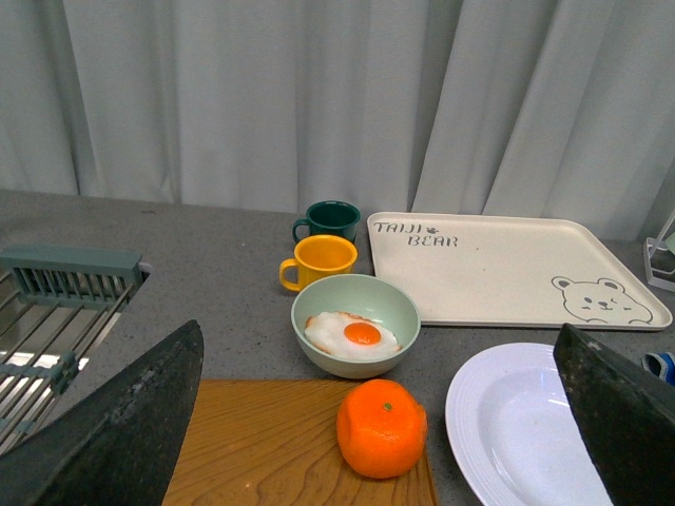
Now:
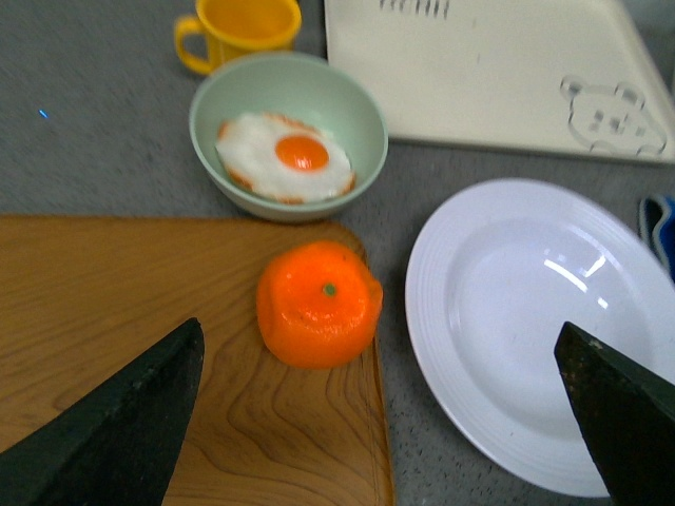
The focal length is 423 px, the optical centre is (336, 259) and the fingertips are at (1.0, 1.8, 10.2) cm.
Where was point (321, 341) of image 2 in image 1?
[384, 442]
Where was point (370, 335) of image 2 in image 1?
[420, 442]
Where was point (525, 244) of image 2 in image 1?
[541, 389]
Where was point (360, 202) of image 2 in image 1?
[407, 368]
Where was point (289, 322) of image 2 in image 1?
[361, 428]
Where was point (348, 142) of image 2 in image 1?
[393, 326]
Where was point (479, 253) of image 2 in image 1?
[503, 397]
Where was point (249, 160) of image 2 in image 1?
[327, 339]
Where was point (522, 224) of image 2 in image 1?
[535, 373]
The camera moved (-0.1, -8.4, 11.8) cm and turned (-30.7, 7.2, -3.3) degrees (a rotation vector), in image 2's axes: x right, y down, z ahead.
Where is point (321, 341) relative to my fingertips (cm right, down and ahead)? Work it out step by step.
In image 1: (384, 442)
Lens distortion: small
Corrected for the turn = (384, 442) rotated by (30.7, -7.2, 3.3) degrees = (324, 205)
Shift in y = 205 - 341 = -136 px
Pixels from centre = 205 - 259 = -54 px
Depth = (focal length * move down - pixels from centre * move ahead) / shift = (423 * (-8.4) - (-54) * 11.8) / (-136) = (-3553.2 - (-637.2)) / (-136) = -2916 / (-136) = 21.4 cm
Right of the camera = (x - centre x) * depth / focal length = (321 - 336) * 21.4 / 423 = -0.8 cm
Down from the camera = (y - centre y) * depth / focal length = (341 - 259) * 21.4 / 423 = 4.1 cm
From the fingertips = (right, down, depth) - fingertips = (-0.8, 4.1, 21.4) - (1.0, 1.8, 10.2) = (-1.8, 2.3, 11.2) cm
Would the fingertips close on that exact spot? no
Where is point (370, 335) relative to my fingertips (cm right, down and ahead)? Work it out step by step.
In image 1: (420, 442)
Lens distortion: small
Corrected for the turn = (420, 442) rotated by (30.7, -7.2, 3.3) degrees = (357, 206)
Shift in y = 206 - 335 = -129 px
Pixels from centre = 206 - 259 = -53 px
Depth = (focal length * move down - pixels from centre * move ahead) / shift = (423 * (-8.4) - (-53) * 11.8) / (-129) = (-3553.2 - (-625.4)) / (-129) = -2927.8 / (-129) = 22.7 cm
Right of the camera = (x - centre x) * depth / focal length = (370 - 336) * 22.7 / 423 = 1.8 cm
Down from the camera = (y - centre y) * depth / focal length = (335 - 259) * 22.7 / 423 = 4.1 cm
From the fingertips = (right, down, depth) - fingertips = (1.8, 4.1, 22.7) - (1.0, 1.8, 10.2) = (0.8, 2.3, 12.5) cm
Would the fingertips close on that exact spot? no
